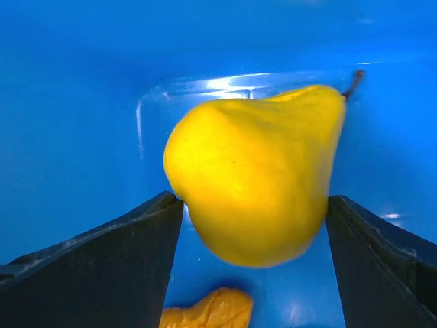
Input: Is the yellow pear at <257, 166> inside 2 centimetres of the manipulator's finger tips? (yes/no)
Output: no
